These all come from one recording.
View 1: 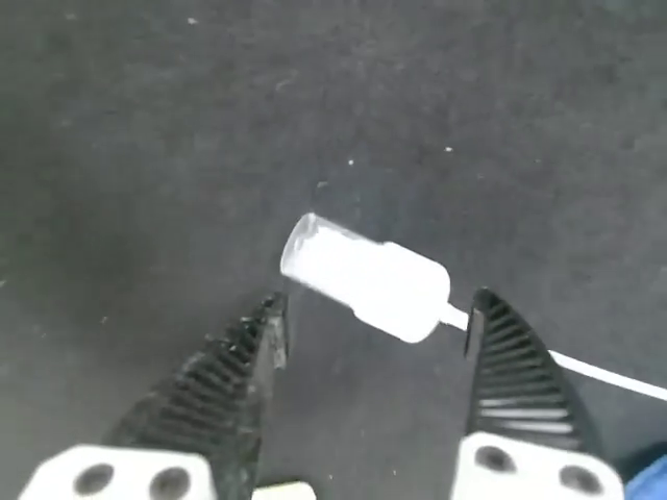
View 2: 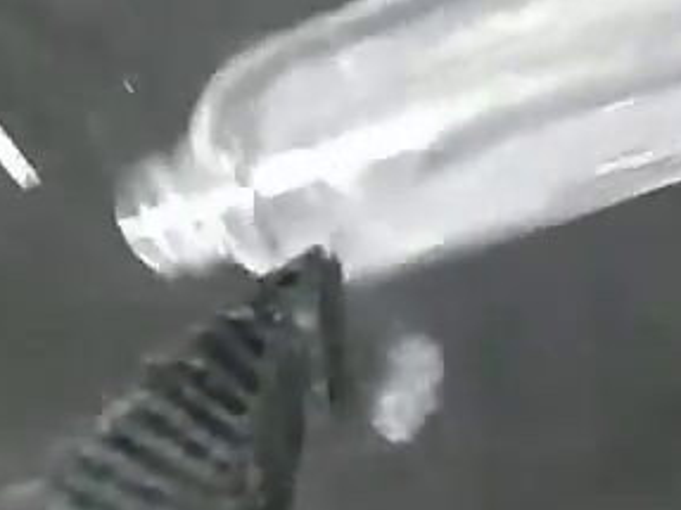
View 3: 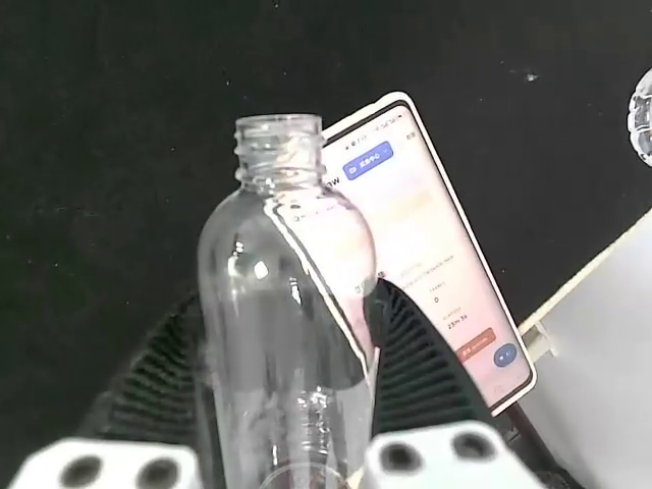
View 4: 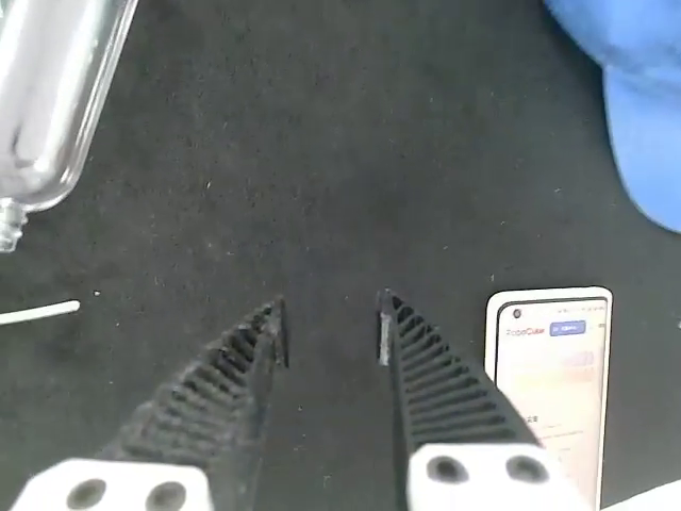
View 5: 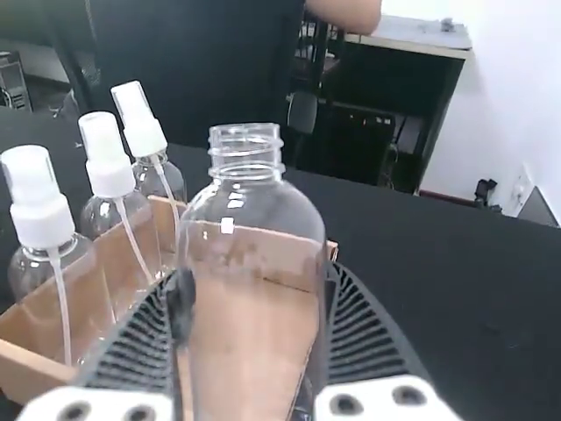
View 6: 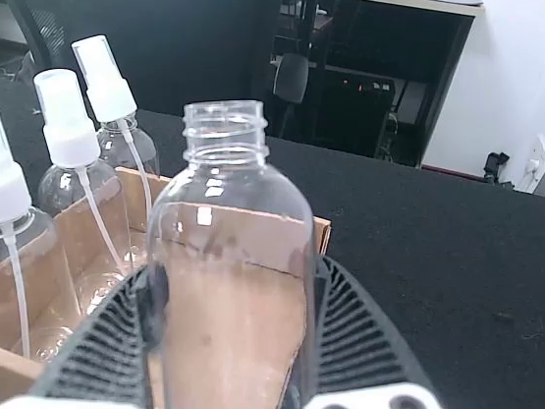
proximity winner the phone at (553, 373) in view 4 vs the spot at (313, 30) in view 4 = spot at (313, 30) in view 4
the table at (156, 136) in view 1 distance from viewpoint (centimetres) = 11.0
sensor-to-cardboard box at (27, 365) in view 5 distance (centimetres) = 19.1
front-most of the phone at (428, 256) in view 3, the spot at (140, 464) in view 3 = spot at (140, 464) in view 3
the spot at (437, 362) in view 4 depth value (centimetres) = 10.5
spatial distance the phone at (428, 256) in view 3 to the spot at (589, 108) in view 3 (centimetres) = 11.5
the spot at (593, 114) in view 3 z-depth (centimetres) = 23.7
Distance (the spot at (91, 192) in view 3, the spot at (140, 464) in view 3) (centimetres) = 13.3
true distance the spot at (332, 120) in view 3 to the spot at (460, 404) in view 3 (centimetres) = 14.1
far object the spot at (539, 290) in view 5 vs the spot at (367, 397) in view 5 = spot at (539, 290) in view 5
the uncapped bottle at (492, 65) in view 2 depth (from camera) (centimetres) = 18.2
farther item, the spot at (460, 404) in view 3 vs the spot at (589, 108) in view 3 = spot at (589, 108) in view 3
